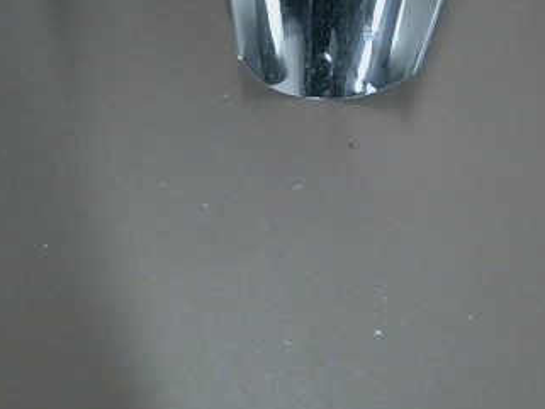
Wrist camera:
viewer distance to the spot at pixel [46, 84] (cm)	30.9
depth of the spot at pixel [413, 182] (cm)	32.5
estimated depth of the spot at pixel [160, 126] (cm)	31.5
